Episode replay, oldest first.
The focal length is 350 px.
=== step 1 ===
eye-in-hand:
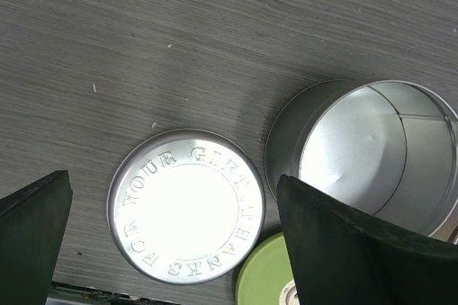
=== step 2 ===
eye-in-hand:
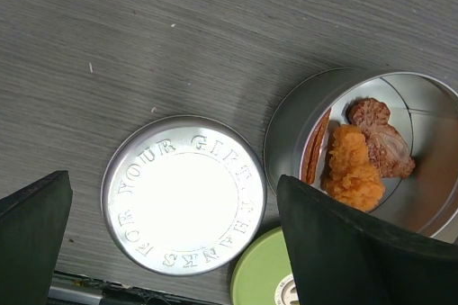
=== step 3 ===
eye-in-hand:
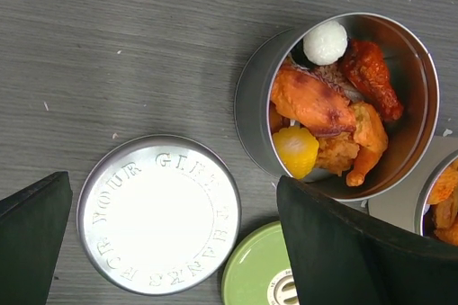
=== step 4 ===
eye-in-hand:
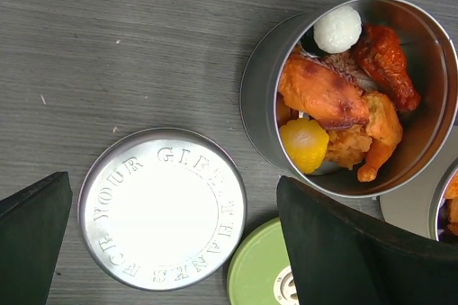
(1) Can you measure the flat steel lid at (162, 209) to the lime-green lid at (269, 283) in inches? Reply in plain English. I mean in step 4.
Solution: 4.7 in or so.
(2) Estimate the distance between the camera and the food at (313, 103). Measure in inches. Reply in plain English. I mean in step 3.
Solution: About 10.0 in.
